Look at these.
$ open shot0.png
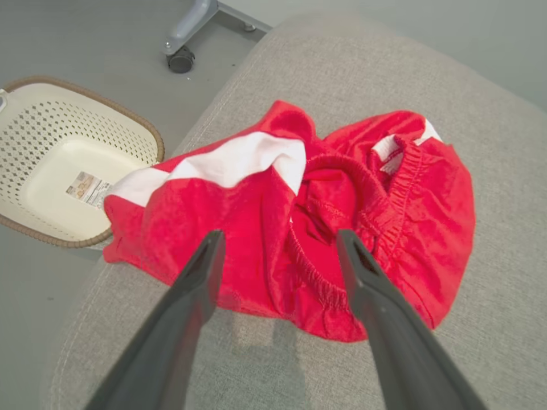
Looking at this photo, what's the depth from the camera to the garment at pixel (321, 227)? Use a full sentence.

Measured from the camera, the garment at pixel (321, 227) is 162mm away.

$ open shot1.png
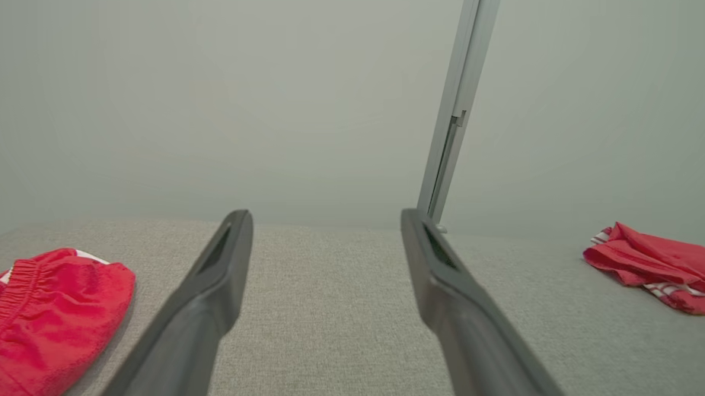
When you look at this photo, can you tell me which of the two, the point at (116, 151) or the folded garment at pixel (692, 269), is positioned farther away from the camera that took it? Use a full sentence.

Measured from the camera, the farther of the point at (116, 151) and the folded garment at pixel (692, 269) is the point at (116, 151).

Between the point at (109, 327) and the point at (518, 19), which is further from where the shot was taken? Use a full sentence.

In this photo, of the point at (518, 19) and the point at (109, 327), the more distant one is the point at (518, 19).

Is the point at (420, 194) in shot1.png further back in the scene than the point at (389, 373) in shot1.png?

yes

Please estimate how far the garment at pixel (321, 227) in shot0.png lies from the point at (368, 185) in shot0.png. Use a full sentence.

The real-world distance between the garment at pixel (321, 227) in shot0.png and the point at (368, 185) in shot0.png is approximately 38mm.

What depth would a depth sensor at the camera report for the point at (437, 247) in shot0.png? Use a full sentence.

The range from the camera to the point at (437, 247) in shot0.png is 172mm.

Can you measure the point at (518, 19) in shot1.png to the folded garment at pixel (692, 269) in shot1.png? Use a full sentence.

The Euclidean distance from the point at (518, 19) in shot1.png to the folded garment at pixel (692, 269) in shot1.png measures 502mm.

